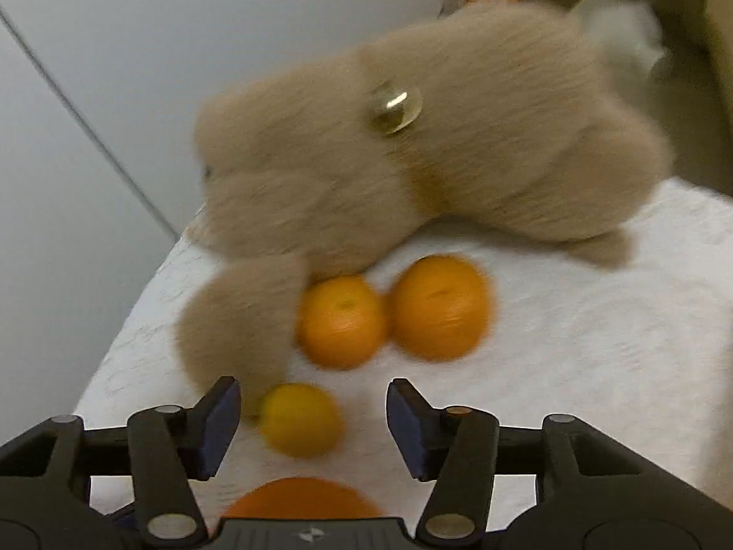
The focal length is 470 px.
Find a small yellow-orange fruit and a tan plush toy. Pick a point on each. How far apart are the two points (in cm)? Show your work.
Small yellow-orange fruit: at (300, 419), depth ≈ 19.1 cm
Tan plush toy: at (405, 154), depth ≈ 17.6 cm
Offset across the image ≈ 11.5 cm
Depth offset = 19.1 - 17.6 = 1.5 cm
Straight-line distance = √(offset across the image² + depth offset²) = √(11.5² + 1.5²) = 11.6 cm
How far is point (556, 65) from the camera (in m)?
0.142
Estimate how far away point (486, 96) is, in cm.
15.4
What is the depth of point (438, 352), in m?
0.201
